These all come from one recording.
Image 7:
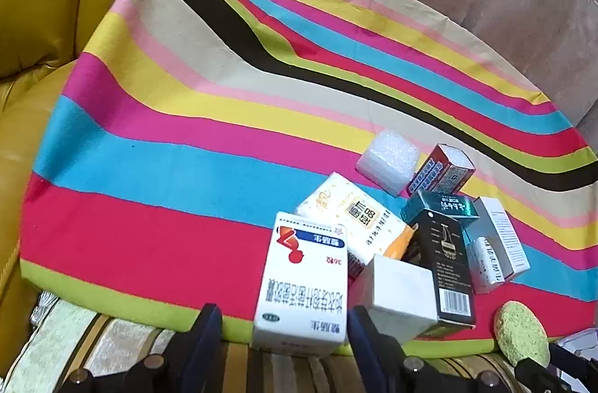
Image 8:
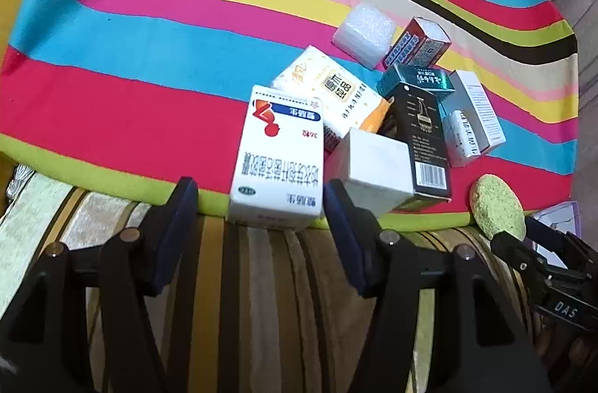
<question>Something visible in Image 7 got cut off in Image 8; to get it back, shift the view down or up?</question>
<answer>up</answer>
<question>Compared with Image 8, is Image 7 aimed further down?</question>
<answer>no</answer>
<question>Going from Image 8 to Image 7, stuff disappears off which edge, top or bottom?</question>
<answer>bottom</answer>
